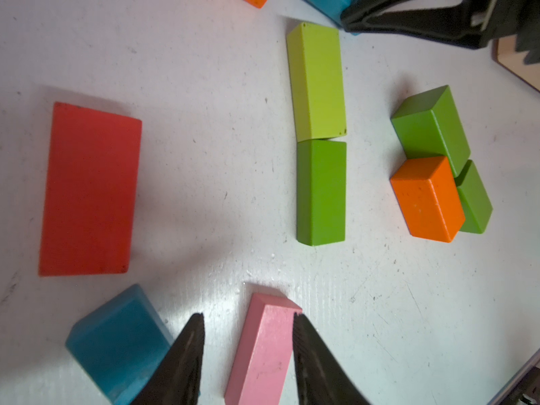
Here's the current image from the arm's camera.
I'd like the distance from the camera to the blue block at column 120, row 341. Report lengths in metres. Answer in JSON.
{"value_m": 0.097}

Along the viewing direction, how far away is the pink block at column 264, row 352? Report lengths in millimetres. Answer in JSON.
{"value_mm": 125}

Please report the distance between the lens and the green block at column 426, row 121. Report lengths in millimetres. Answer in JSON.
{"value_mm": 165}

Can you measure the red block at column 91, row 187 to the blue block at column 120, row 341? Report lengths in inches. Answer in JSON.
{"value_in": 2.4}

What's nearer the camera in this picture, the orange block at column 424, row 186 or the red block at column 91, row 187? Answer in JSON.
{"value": "red block"}

